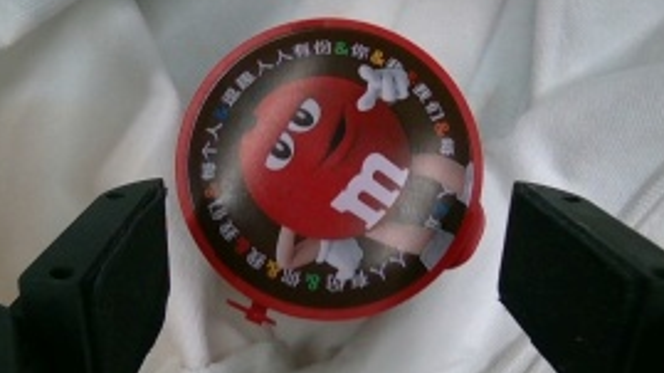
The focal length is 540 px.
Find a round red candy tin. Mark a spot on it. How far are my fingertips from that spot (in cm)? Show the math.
Where the fingertips would meet: pixel (348, 227), depth ≈ 11.2 cm
Round red candy tin: pixel (332, 159), depth ≈ 10.8 cm
Ahead = object depth - fingertip depth = 10.8 - 11.2 = -0.4 cm
Right of the fingertips ≈ -0.4 cm
Down from the fingertips ≈ -1.4 cm
Distance = √(ahead² + right² + down²) = √((-0.4)² + (-0.4)² + (-1.4)²) = 1.5 cm
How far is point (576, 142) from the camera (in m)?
0.155
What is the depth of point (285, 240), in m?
0.108
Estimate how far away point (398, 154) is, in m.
0.109
